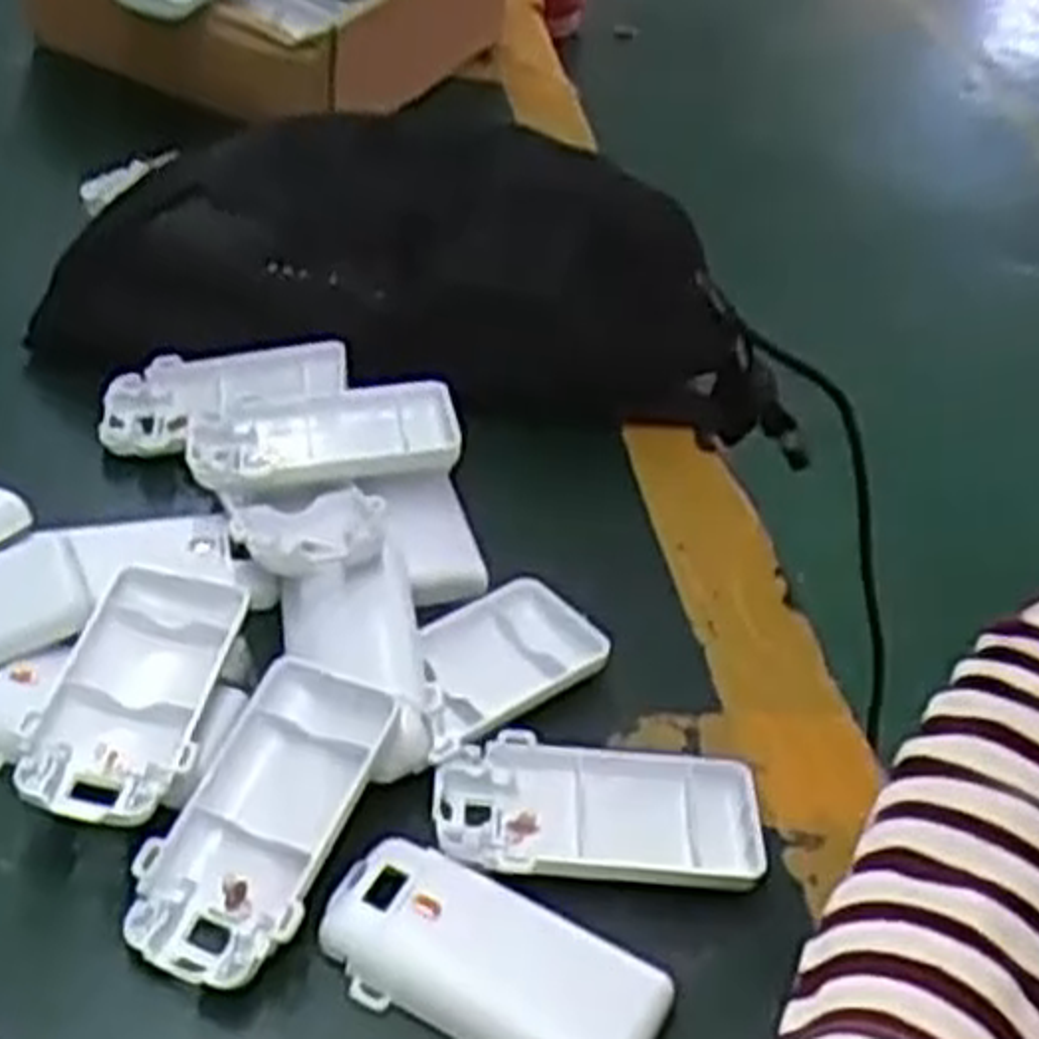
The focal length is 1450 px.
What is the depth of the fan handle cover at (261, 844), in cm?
41.6
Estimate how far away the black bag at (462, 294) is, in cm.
59.8
